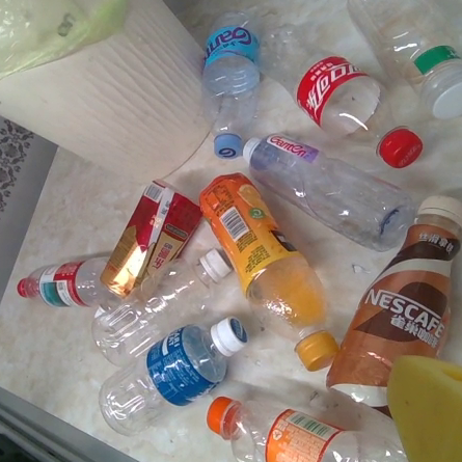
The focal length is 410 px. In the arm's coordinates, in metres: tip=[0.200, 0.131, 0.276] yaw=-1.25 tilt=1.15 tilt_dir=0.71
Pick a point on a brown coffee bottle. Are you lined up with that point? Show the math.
Brown coffee bottle: pixel (399, 311)
Going straight down, the gripper lands at: (451, 436)
Gap right in the image ≈ 0.004 m
Gap up in the image ≈ 0.069 m
Image right, in the arm's axes = (cos(yaw), sin(yaw)) = (cos(-1.25), sin(-1.25)) = (0.315, -0.949)
Image up, in the arm's axes = (-sin(yaw), cos(yaw)) = (0.949, 0.315)
Move = gap right · image right + gap up · image up = 0.004 · (0.315, -0.949) + 0.069 · (0.949, 0.315) = (0.067, 0.018) m
Goal = tip + move = (0.200, 0.131) + (0.067, 0.018) = (0.267, 0.149) m
Length of the move = √(0.067² + 0.018²) = 0.069 m
Lined up (within 0.02 m)? 0.069 ≥ 0.02, so no
